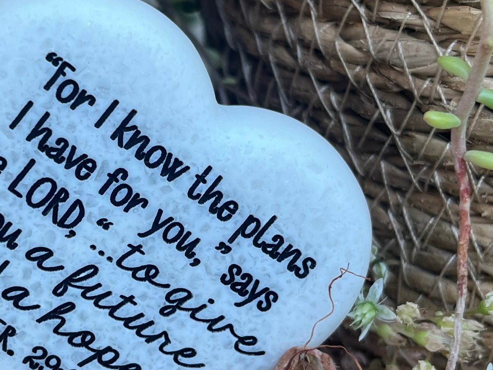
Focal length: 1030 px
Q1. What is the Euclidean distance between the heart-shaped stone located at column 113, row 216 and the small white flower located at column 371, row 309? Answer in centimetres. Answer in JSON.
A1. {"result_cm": 5.3}

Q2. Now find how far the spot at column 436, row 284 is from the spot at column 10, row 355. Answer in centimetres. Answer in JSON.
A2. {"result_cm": 8.4}

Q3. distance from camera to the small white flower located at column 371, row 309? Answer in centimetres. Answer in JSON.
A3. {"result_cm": 19.9}

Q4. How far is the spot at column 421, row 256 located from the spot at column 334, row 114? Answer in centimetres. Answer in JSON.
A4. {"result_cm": 3.4}

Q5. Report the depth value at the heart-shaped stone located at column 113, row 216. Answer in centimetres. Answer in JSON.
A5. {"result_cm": 19.1}

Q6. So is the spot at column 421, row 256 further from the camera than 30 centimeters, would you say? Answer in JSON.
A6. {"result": false}

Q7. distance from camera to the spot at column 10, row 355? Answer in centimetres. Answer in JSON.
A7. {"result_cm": 19.6}

